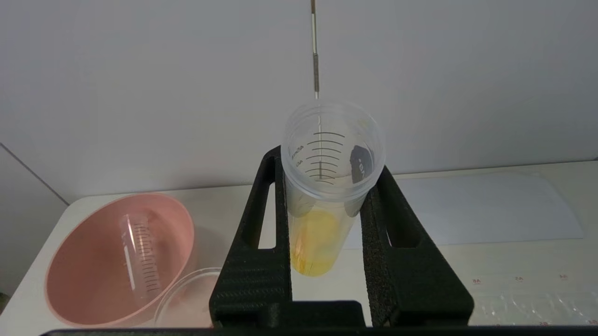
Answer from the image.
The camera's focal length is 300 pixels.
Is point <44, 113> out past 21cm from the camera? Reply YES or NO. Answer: YES
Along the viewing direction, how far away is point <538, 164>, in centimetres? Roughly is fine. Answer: 44cm
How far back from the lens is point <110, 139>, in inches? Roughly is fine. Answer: 15in
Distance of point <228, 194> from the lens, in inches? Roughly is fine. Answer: 18in
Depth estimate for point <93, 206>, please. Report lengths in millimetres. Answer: 451mm
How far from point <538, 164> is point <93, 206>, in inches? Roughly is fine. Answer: 26in
